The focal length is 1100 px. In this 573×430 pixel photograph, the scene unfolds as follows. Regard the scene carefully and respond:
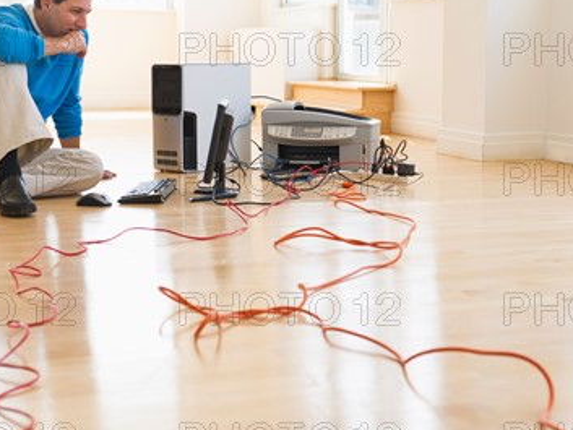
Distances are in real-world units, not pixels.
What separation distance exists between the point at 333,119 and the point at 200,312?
212 cm

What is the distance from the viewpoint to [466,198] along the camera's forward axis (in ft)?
11.7

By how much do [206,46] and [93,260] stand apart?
6.15 m

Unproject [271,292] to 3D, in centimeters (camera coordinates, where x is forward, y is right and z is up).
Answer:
(220, -3, -16)

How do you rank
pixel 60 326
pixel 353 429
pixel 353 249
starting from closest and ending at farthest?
pixel 353 429
pixel 60 326
pixel 353 249

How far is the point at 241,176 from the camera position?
13.5 feet

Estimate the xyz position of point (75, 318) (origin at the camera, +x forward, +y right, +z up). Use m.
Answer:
(2.00, -0.38, -0.19)

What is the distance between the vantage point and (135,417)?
4.83ft

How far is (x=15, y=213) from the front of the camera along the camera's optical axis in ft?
10.3

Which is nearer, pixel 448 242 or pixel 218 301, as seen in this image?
pixel 218 301

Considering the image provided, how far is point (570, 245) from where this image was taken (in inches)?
108

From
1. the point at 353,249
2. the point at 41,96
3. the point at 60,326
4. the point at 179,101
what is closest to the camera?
the point at 60,326

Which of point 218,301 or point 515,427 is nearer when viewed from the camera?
point 515,427

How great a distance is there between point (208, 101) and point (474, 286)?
208cm

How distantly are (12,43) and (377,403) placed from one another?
194 centimetres

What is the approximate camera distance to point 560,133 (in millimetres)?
4726

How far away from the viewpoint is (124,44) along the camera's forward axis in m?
8.55

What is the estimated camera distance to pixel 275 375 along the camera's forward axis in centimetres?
166

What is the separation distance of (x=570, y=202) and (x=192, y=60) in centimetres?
536

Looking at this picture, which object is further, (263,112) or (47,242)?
(263,112)

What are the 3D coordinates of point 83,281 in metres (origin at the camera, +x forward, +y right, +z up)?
(2.30, -0.42, -0.14)

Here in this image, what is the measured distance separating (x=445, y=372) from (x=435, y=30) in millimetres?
4259

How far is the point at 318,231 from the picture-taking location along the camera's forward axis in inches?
114
